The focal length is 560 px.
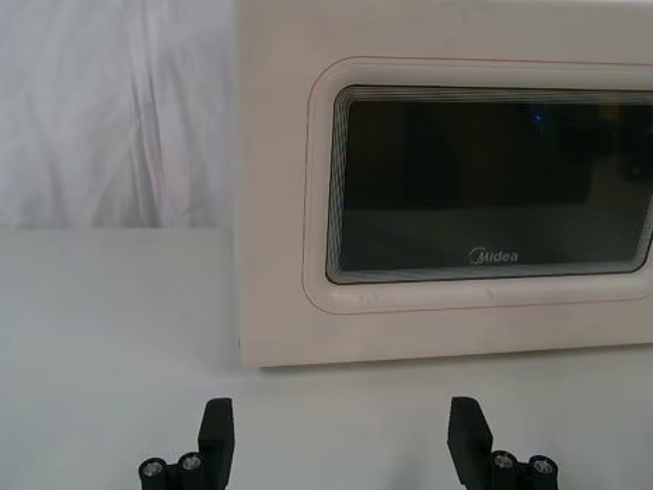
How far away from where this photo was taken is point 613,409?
37.0 centimetres

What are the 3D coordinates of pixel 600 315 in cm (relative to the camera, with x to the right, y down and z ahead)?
(19.6, 5.1, 40.3)

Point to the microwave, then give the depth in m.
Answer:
(279, 171), 0.313 m

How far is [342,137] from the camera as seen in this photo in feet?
1.04

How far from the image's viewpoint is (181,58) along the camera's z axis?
0.62 metres

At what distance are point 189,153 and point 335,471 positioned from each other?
460mm

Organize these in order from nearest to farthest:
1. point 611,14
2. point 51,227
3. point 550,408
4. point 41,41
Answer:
point 611,14 < point 550,408 < point 41,41 < point 51,227

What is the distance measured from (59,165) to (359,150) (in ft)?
1.55

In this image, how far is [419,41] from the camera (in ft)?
0.97

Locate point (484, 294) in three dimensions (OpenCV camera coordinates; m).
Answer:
(0.106, 0.033, 0.379)

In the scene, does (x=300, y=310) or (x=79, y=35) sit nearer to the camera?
(x=300, y=310)

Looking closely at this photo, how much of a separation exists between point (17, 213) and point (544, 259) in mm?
598

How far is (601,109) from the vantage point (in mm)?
343

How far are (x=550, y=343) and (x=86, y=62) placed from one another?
0.55m

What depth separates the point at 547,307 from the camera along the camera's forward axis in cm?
39.1

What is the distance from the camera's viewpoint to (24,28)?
23.19 inches

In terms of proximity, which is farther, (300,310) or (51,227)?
(51,227)

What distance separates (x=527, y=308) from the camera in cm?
38.8
